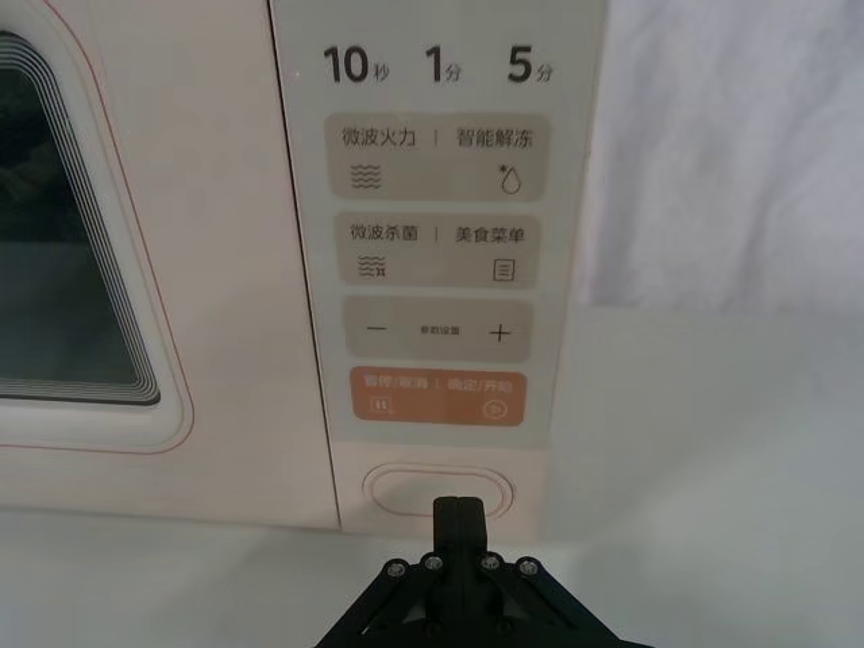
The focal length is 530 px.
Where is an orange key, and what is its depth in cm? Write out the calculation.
Position in the image: (439, 394)
Edge pixels: (352, 393), (526, 400)
Apparent size = √((526 - 352)² + (400 - 393)²) = 174 px
Actual size ≈ 5.8 cm
Distance from the camera = focal length × actual size / apparent size = 530 × 5.8 / 174 = 17.7 cm
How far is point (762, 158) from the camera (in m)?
0.415
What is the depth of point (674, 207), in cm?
44.2
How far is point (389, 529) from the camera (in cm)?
21.6
